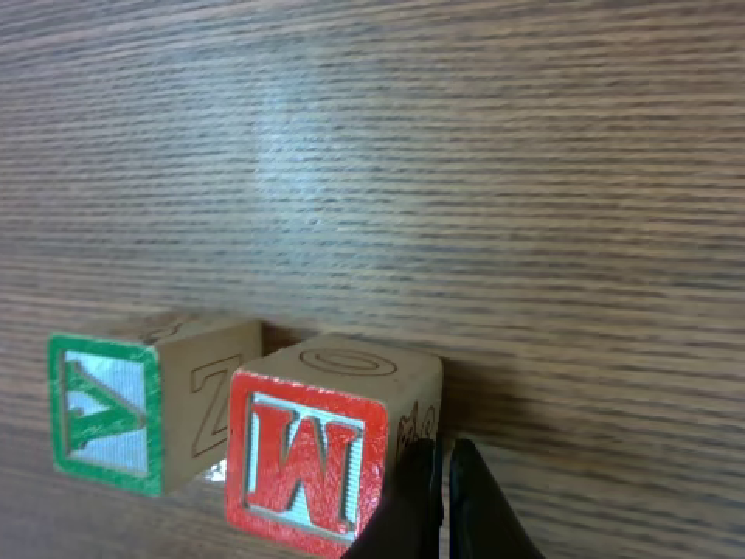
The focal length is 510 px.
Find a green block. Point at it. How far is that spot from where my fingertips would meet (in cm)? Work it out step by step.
Where the fingertips would meet: pixel (444, 463), depth ≈ 9.5 cm
Green block: pixel (103, 371), depth ≈ 9.6 cm
Ahead = object depth - fingertip depth = 9.6 - 9.5 = 0.1 cm
Right of the fingertips ≈ -6.6 cm
Down from the fingertips ≈ -1.7 cm
Straight-line distance = sqrt(ahead^2 + right^2 + down^2) = sqrt(0.1^2 + (-6.6)^2 + (-1.7)^2) = 6.8 cm
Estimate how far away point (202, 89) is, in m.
0.118
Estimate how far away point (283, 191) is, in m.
0.114
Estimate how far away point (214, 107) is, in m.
0.117
